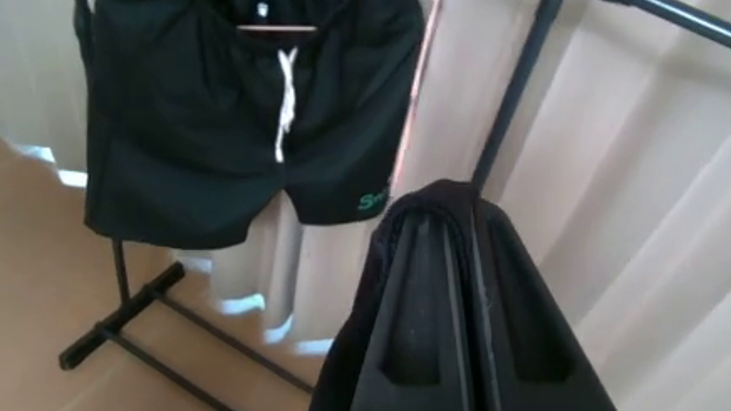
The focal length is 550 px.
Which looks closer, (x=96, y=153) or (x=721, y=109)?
(x=721, y=109)

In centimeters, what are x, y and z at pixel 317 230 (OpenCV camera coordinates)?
(-10.0, 5.6, 121.3)

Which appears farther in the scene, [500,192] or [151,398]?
[151,398]

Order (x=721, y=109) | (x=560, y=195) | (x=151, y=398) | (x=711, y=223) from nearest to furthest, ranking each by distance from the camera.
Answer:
(x=721, y=109), (x=711, y=223), (x=560, y=195), (x=151, y=398)

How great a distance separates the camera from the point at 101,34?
2.340 feet

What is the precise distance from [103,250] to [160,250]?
158mm

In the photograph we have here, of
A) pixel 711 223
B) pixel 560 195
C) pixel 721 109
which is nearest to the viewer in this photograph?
pixel 721 109

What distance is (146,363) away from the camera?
142.6 cm

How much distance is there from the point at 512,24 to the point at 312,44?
30.0cm

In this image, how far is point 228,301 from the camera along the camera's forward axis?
159.7 cm

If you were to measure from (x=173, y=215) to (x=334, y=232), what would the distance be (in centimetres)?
39.7

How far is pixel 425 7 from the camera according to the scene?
2.764ft

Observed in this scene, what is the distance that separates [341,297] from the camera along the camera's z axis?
1389 mm

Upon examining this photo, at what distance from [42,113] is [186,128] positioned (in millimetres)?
1139

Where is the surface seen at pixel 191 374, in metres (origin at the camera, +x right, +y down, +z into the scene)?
(-0.441, 0.437, 1.426)

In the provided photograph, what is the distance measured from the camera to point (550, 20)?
566mm

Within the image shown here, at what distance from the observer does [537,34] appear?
0.577m

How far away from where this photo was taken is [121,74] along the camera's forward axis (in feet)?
2.466

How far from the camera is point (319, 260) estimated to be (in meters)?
1.284

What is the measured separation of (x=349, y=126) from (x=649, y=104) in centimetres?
45.9

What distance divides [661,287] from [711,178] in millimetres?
236

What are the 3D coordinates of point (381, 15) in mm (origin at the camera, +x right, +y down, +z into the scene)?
(26, -272, 806)
